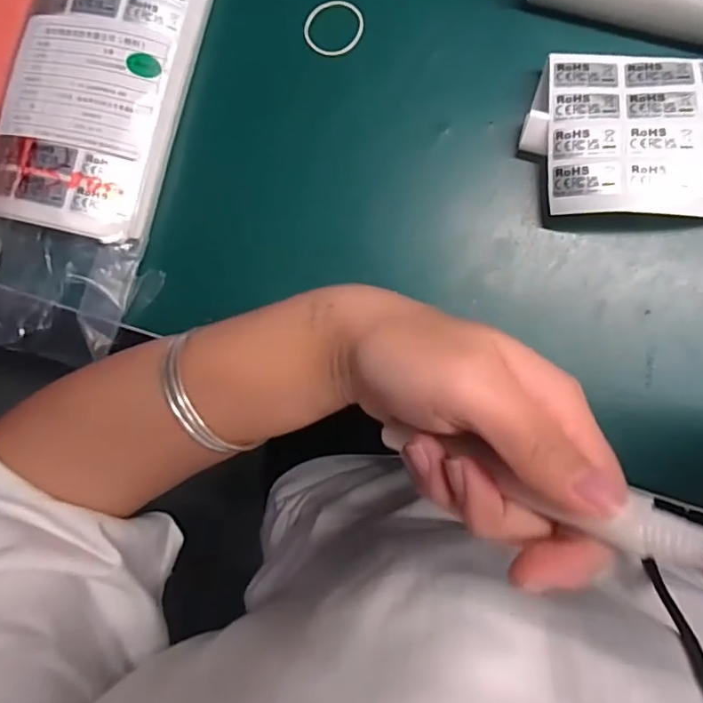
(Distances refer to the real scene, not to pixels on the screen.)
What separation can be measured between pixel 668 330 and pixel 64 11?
38.7 cm

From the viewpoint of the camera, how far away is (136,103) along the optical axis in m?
0.299

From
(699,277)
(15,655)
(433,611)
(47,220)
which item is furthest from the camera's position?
(47,220)

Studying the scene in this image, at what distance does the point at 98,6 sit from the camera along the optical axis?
0.295m

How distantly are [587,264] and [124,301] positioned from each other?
10.26 inches

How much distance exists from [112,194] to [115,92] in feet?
0.189

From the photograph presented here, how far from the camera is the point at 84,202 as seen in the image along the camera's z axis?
0.994 ft

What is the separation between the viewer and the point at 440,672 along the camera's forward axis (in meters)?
0.218

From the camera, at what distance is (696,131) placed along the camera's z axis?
238 millimetres

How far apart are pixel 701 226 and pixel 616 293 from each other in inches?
2.29

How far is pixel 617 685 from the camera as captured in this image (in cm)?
20.9

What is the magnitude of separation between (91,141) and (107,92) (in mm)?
29

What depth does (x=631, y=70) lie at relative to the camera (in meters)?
0.250

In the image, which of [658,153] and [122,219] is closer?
[658,153]

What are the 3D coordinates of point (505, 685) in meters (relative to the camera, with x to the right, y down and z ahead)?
(0.058, 0.122, 0.218)

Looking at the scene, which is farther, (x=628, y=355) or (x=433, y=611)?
(x=628, y=355)

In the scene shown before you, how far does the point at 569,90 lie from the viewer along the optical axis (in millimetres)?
254

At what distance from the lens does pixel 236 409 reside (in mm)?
230

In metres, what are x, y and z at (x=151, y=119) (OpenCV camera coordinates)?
(-0.117, -0.138, 0.304)

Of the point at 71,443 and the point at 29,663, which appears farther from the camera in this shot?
the point at 71,443

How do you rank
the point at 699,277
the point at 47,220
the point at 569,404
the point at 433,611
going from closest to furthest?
the point at 569,404
the point at 433,611
the point at 699,277
the point at 47,220

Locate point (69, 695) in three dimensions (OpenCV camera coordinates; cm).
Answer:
(-9.7, 11.6, 21.0)

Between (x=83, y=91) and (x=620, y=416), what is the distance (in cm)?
34.5
